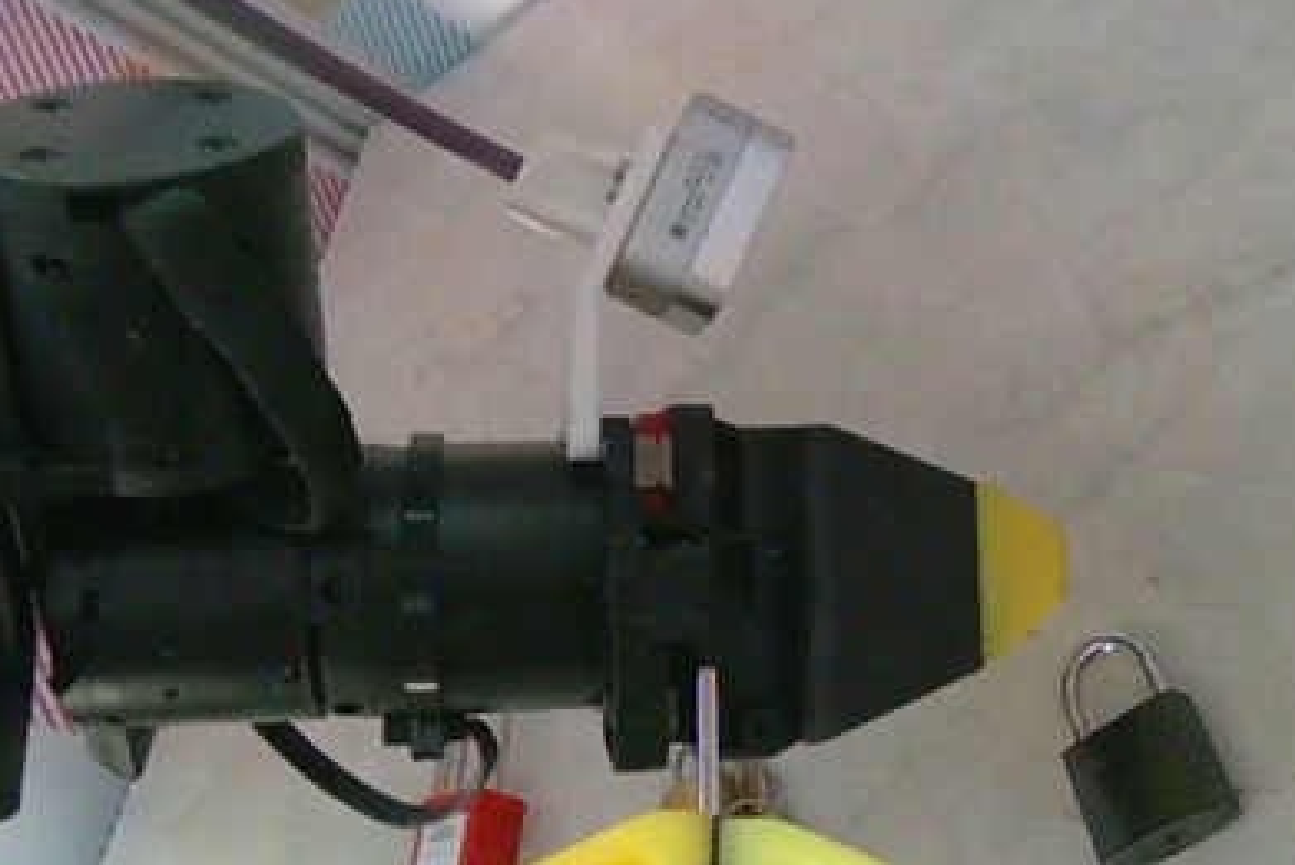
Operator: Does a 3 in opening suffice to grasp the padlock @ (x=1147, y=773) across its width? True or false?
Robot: true
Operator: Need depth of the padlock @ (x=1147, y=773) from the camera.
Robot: approximately 27.5 cm
